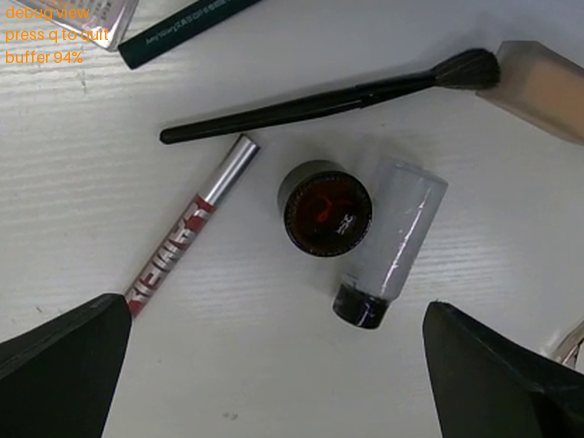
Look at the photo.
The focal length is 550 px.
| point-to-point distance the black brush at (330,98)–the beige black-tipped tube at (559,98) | 11.7 centimeters |
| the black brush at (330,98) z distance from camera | 28.4 centimeters |
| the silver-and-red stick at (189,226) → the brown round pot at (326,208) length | 7.2 centimeters |
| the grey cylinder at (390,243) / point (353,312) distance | 4.4 centimeters |
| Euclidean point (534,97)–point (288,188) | 13.3 centimeters |
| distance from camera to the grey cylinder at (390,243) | 28.9 centimeters |
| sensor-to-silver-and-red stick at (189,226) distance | 28.9 centimeters |
